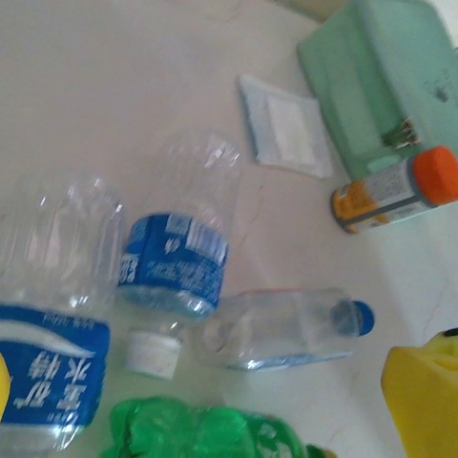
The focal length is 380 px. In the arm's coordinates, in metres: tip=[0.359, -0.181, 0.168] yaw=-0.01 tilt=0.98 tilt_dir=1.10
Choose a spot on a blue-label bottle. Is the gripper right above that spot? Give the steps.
Blue-label bottle: pixel (54, 325)
Going straight down, the gripper lands at: (83, 375)
Offset right in the image ≈ -0.015 m
Offset up in the image ≈ 0.020 m
Image right, in the arm's axes = (cos(yaw), sin(yaw)) = (cos(-0.01), sin(-0.01)) = (1.000, -0.010)
Image up, in the arm's axes = (-sin(yaw), cos(yaw)) = (0.010, 1.000)
Move = offset right × image right + offset up × image up = -0.015 × (1.000, -0.010) + 0.020 × (0.010, 1.000) = (-0.015, 0.020) m
Goal = tip + move = (0.359, -0.181) + (-0.015, 0.020) = (0.344, -0.161) m
Length of the move = √((-0.015)² + 0.020²) = 0.025 m
Lined up (within 0.02 m)? 0.025 ≥ 0.02, so no
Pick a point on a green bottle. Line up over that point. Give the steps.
Green bottle: pixel (197, 430)
Going straight down, the gripper lands at: (83, 375)
Offset right in the image ≈ 0.066 m
Offset up in the image ≈ -0.026 m
Image right, in the arm's axes = (cos(yaw), sin(yaw)) = (cos(-0.01), sin(-0.01)) = (1.000, -0.010)
Image up, in the arm's axes = (-sin(yaw), cos(yaw)) = (0.010, 1.000)
Move = offset right × image right + offset up × image up = 0.066 × (1.000, -0.010) + (-0.026) × (0.010, 1.000) = (0.066, -0.027) m
Goal = tip + move = (0.359, -0.181) + (0.066, -0.027) = (0.425, -0.208) m
Length of the move = √(0.066² + (-0.027)²) = 0.071 m
Already lined up (within 0.02 m)? 0.071 ≥ 0.02, so no
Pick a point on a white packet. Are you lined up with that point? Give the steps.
White packet: pixel (287, 129)
Going straight down, the gripper lands at: (83, 375)
Offset right in the image ≈ 0.206 m
Offset up in the image ≈ 0.240 m
Image right, in the arm's axes = (cos(yaw), sin(yaw)) = (cos(-0.01), sin(-0.01)) = (1.000, -0.010)
Image up, in the arm's axes = (-sin(yaw), cos(yaw)) = (0.010, 1.000)
Move = offset right × image right + offset up × image up = 0.206 × (1.000, -0.010) + 0.240 × (0.010, 1.000) = (0.208, 0.238) m
Goal = tip + move = (0.359, -0.181) + (0.208, 0.238) = (0.567, 0.057) m
Length of the move = √(0.208² + 0.238²) = 0.316 m
Lined up (within 0.02 m)? 0.316 ≥ 0.02, so no
